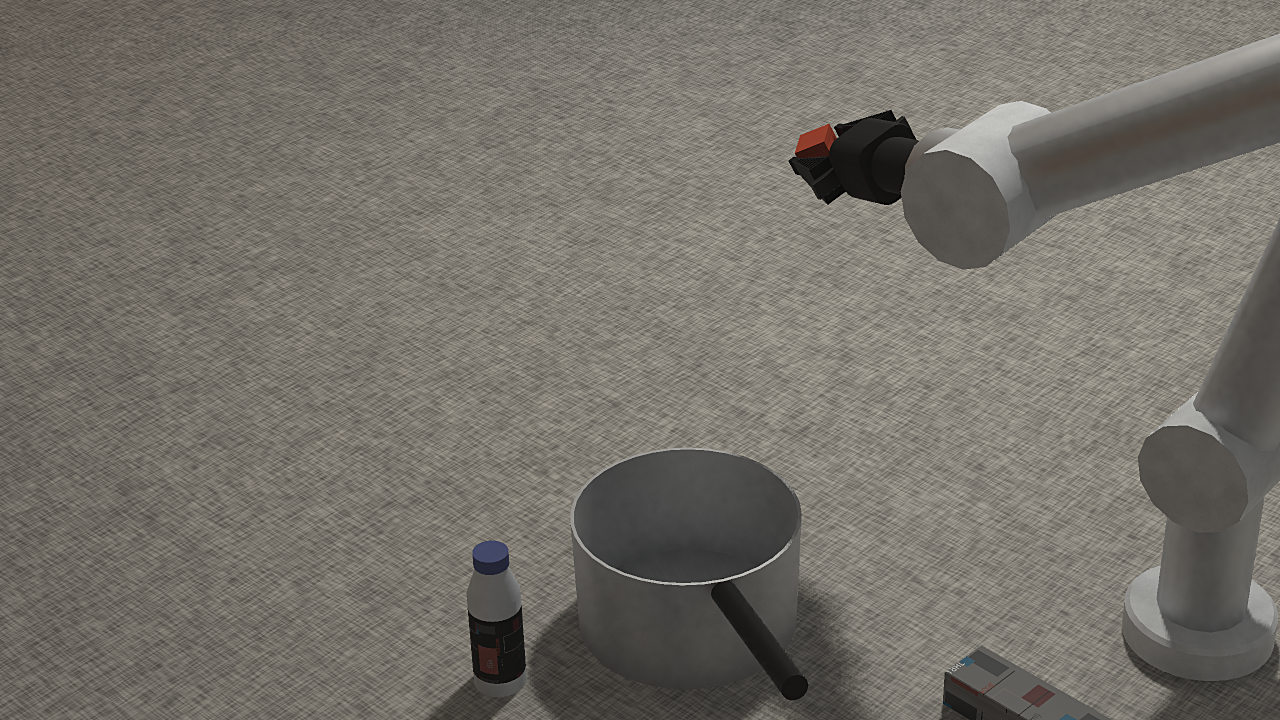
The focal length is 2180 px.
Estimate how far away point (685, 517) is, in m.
2.000
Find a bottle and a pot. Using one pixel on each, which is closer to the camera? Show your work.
Bottle: pixel (495, 622), depth ≈ 181.3 cm
Pot: pixel (689, 541), depth ≈ 201.4 cm
Depths: 181.3 < 201.4
Closer: bottle
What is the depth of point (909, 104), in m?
2.811
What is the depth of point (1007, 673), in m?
1.812
